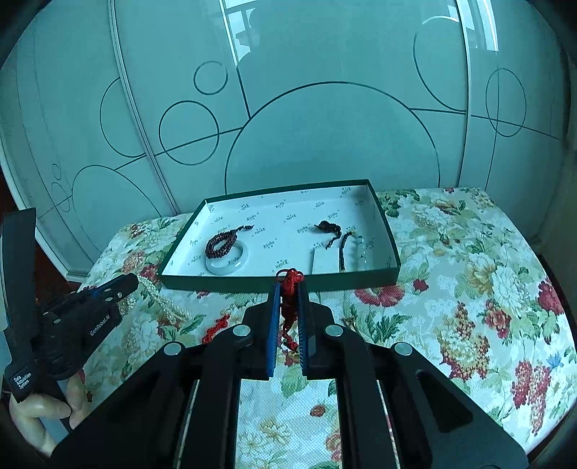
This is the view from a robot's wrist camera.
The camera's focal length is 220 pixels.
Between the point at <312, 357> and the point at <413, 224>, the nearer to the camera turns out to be the point at <312, 357>.
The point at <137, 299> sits 300 mm from the camera.
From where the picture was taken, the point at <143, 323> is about 261 mm away.
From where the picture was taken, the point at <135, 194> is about 516 mm away.
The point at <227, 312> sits 263 mm from the camera.
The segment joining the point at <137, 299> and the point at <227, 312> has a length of 183 mm.
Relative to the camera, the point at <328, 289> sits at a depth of 260 mm.
